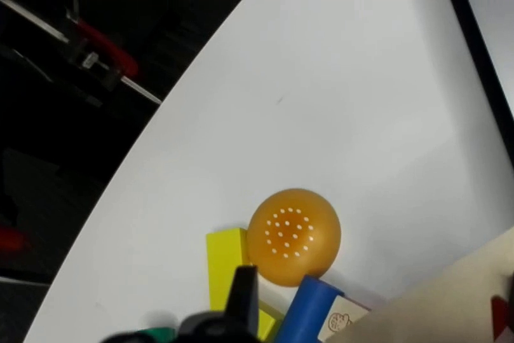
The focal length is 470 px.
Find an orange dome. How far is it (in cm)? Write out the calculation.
Location: (294, 226)
Opposite edges: (294, 189), (294, 286)
Apparent span = 286 - 189 = 97 px
Actual span ≈ 6.9 cm
Distance = focal length × actual span / apparent span = 470 × 6.9 / 97 = 33.4 cm
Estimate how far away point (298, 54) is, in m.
0.359
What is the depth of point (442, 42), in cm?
31.9
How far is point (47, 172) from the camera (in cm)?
152.2
